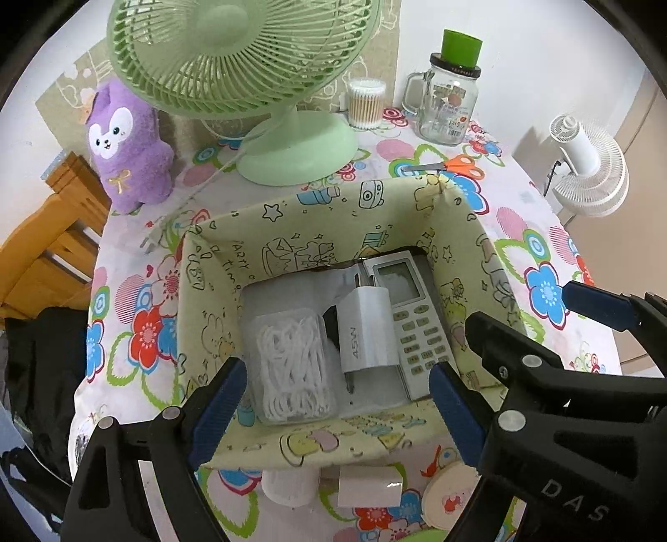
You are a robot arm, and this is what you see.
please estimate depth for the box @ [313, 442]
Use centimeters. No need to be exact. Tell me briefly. The depth is 12 cm.
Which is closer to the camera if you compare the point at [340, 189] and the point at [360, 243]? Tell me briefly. The point at [340, 189] is nearer the lens.
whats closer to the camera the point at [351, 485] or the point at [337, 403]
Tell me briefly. Pretty sure it's the point at [351, 485].
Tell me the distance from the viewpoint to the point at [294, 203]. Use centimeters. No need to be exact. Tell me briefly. 16 cm or so.
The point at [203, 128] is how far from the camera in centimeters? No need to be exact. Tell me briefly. Maybe 32 cm.
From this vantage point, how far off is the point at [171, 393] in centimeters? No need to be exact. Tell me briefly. Close to 20 cm.
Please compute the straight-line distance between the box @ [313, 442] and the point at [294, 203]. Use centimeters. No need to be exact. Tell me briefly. Estimated: 14 cm.
